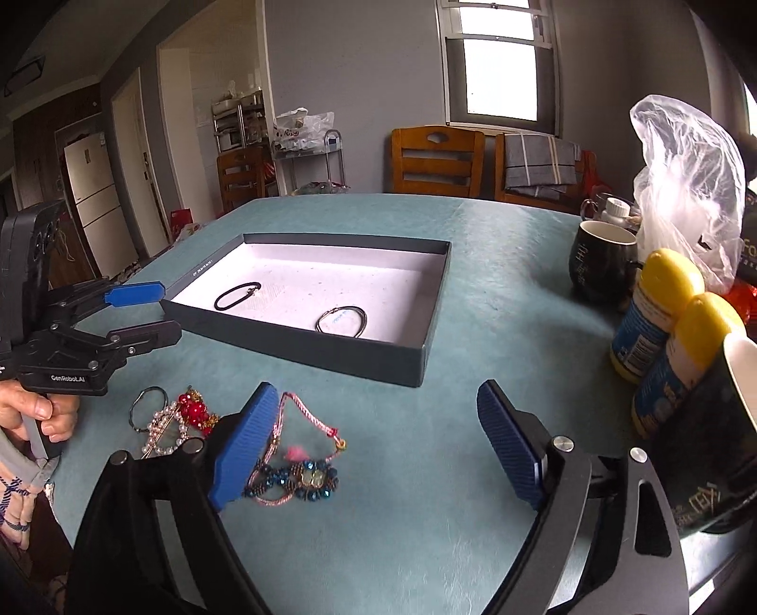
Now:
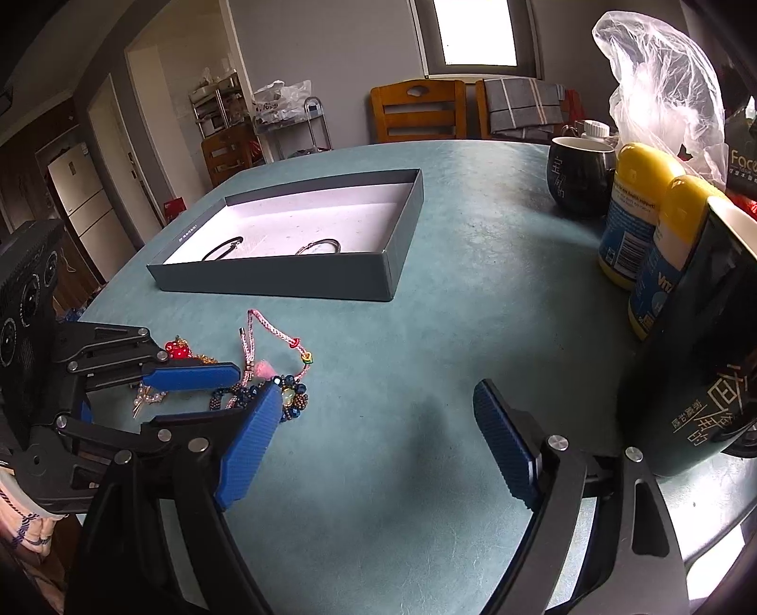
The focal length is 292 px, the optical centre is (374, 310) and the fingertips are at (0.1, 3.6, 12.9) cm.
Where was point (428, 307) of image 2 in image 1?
[453, 397]
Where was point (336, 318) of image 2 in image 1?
[365, 399]
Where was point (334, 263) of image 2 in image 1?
[369, 349]
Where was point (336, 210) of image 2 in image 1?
[360, 270]
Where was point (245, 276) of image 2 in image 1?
[269, 339]
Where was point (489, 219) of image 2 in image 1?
[511, 301]
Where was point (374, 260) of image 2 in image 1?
[410, 354]
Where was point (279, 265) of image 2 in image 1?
[308, 339]
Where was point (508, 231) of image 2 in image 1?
[528, 316]
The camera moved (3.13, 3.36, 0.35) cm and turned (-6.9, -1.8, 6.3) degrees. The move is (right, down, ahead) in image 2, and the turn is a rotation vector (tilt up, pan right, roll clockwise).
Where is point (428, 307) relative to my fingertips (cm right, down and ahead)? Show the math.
In image 1: (453, 397)
Lens distortion: too large to triangulate
Depth ≈ 19.6 cm
Right of the camera = (x - centre x) × depth / focal length = (428 - 374) × 19.6 / 292 = 3.6 cm
Down from the camera = (y - centre y) × depth / focal length = (307 - 310) × 19.6 / 292 = -0.2 cm
Offset = (right, down, depth) - fingertips = (3.6, -0.2, 19.6) - (0.1, 3.6, 12.9) = (3.5, -3.8, 6.7) cm
Between the fingers? no
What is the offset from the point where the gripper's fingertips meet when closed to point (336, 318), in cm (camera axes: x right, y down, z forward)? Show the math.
In image 1: (365, 399)
Lens distortion: small
Without the rotation = (365, 399) rotated by (6.9, 1.8, -6.3) degrees = (382, 362)
Disparity in x = 382 - 336 = 46 px
Pixels from centre = 382 - 374 = 8 px
Depth = (focal length × move right - pixels from centre × move ahead) / disparity = (292 × 3.13 - 8 × 0.35) / 46 = (913.96 - 2.8) / 46 = 911.16 / 46 = 19.8 cm
Right of the camera = (x - centre x) × depth / focal length = (336 - 374) × 19.8 / 292 = -2.6 cm
Down from the camera = (y - centre y) × depth / focal length = (318 - 310) × 19.8 / 292 = 0.5 cm
Offset = (right, down, depth) - fingertips = (-2.6, 0.5, 19.8) - (0.1, 3.6, 12.9) = (-2.7, -3.1, 6.9) cm
Between the fingers? no
